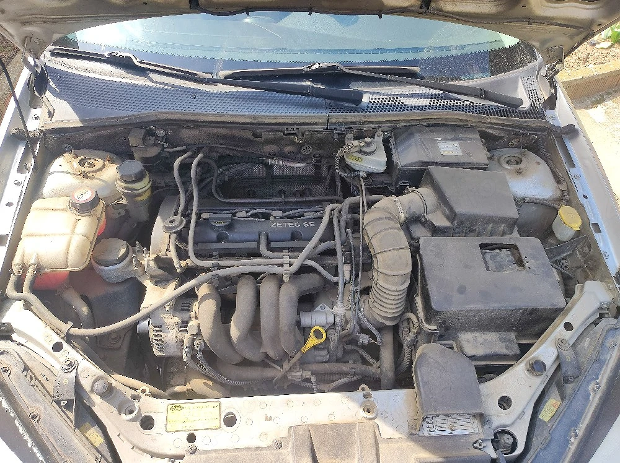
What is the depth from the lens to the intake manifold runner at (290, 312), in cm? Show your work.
Edge pixels: (317, 273), (288, 354)
True size across the view ≈ 20.7 cm
Apparent size = √((317 - 288)² + (354 - 273)²) = 86 px
Focal length ≈ 450 px
Depth = focal length · true size / apparent size = 450 · 20.7 / 86 = 108.3 cm
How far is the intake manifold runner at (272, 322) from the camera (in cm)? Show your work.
Edge pixels: (269, 274), (274, 360)
True size across the view ≈ 20.8 cm
Apparent size = √((274 - 269)² + (360 - 274)²) = 86 px
Depth = focal length · true size / apparent size = 450 · 20.8 / 86 = 108.8 cm
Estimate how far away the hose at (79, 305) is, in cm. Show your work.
Edge pixels: (65, 286), (92, 328)
True size across the view ≈ 10.9 cm
Apparent size = √((92 - 65)² + (328 - 286)²) = 50 px
Depth = focal length · true size / apparent size = 450 · 10.9 / 50 = 98.1 cm
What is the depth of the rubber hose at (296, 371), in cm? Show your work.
Edge pixels: (217, 370), (380, 373)
True size across the view ≈ 38.3 cm
Apparent size = √((380 - 217)² + (373 - 370)²) = 163 px
Depth = focal length · true size / apparent size = 450 · 38.3 / 163 = 105.7 cm
